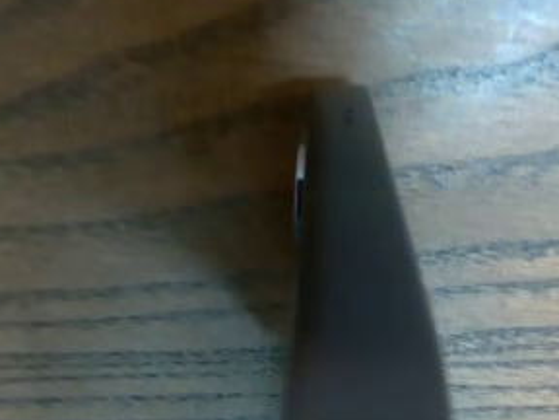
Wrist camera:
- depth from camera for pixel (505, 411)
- Around 11.6 cm
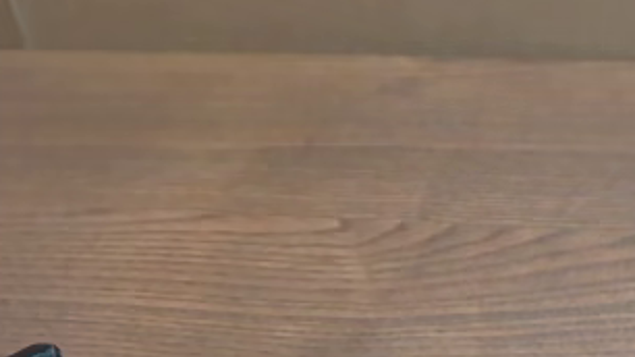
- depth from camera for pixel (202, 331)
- Around 35.1 cm
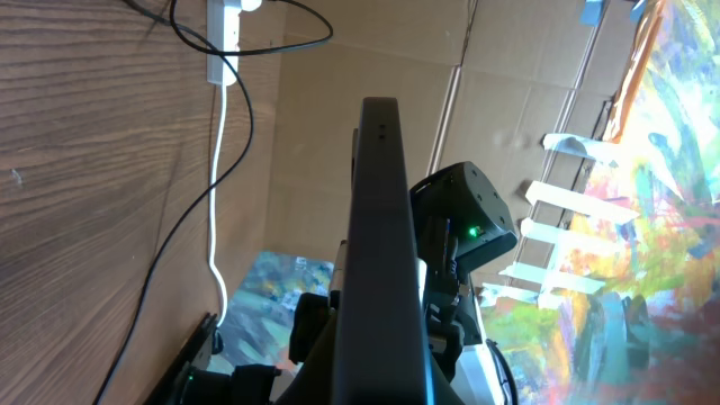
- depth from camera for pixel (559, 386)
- Around 124.7 cm
